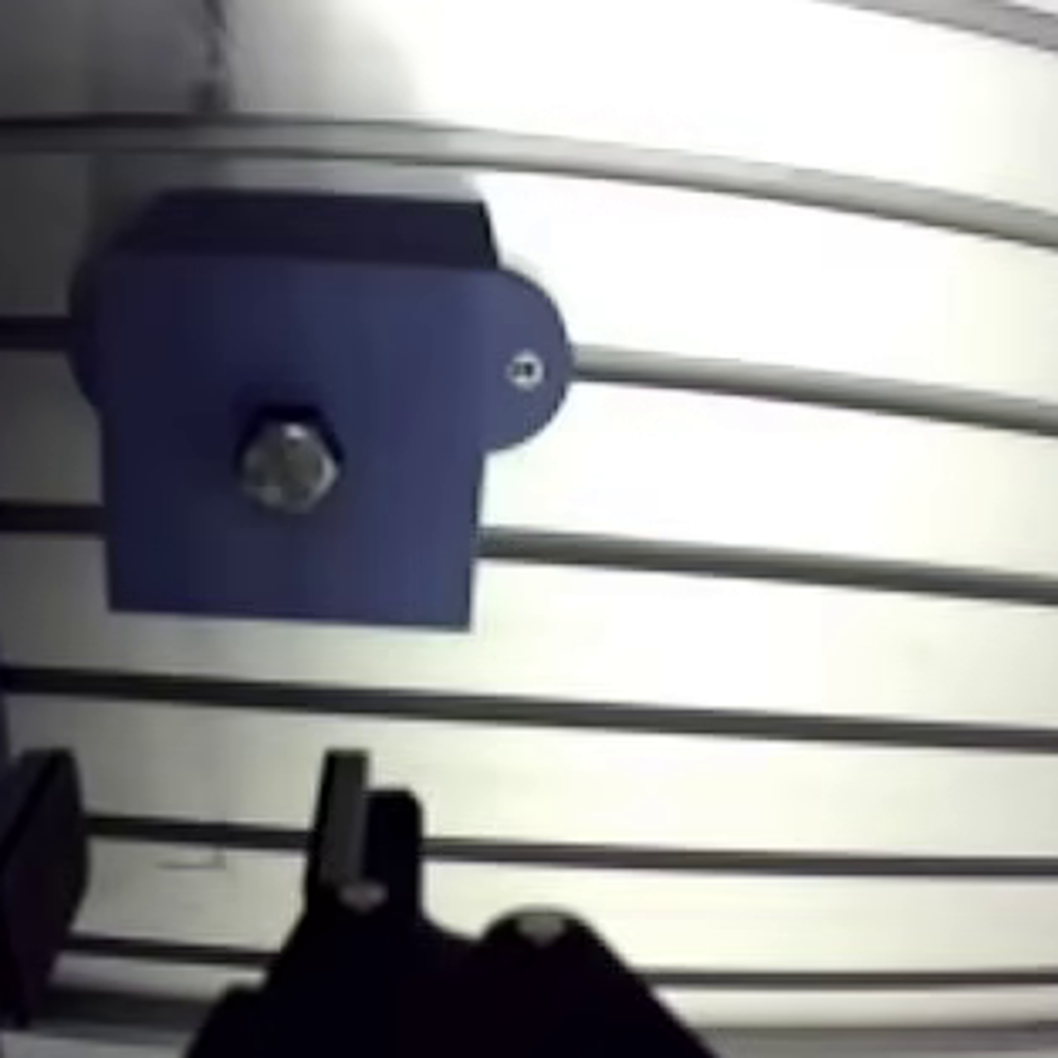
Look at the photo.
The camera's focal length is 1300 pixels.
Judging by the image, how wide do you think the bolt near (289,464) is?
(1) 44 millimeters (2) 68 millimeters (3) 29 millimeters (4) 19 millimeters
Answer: 4
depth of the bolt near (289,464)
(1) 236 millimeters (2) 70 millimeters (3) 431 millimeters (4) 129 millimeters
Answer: 1
